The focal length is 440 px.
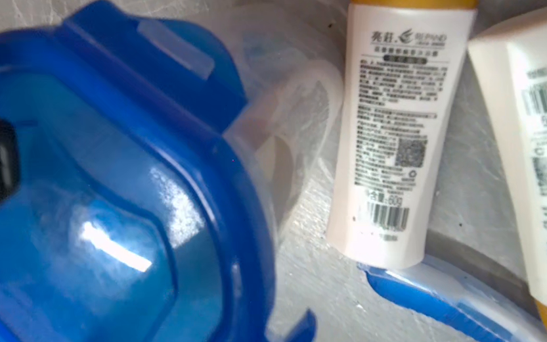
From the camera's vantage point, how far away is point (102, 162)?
7.7 cm

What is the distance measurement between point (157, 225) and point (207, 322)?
19 millimetres

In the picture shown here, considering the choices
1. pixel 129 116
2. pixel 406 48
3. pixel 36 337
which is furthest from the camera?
pixel 406 48

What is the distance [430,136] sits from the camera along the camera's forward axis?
0.182 meters

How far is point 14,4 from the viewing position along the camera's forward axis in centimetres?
23.8

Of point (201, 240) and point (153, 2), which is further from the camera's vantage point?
point (153, 2)

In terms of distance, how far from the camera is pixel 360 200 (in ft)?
0.644

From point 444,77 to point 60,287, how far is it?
0.145 meters

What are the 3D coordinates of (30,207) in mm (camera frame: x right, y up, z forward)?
(-51, -7, 86)

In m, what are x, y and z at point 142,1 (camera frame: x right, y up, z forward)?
(-0.069, 0.083, 0.215)

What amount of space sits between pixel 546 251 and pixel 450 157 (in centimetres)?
4.5

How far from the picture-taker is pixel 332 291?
248mm

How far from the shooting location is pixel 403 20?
6.62 inches

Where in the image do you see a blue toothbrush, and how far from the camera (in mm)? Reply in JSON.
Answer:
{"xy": [490, 332], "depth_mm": 215}

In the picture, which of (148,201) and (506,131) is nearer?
(148,201)

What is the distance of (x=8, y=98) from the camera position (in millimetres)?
77

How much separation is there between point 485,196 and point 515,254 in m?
0.027

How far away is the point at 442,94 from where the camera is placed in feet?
0.576
